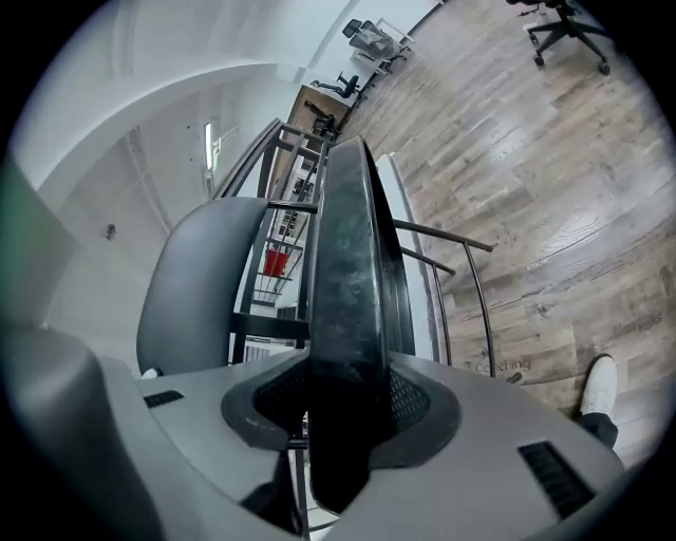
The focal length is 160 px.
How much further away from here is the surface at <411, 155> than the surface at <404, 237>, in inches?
6.2 inches
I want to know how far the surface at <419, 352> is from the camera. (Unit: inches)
24.2 inches
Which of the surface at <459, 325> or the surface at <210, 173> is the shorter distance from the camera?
the surface at <459, 325>
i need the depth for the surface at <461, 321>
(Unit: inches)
21.8 inches
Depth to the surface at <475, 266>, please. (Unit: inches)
21.7 inches
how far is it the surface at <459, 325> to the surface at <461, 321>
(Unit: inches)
0.7 inches
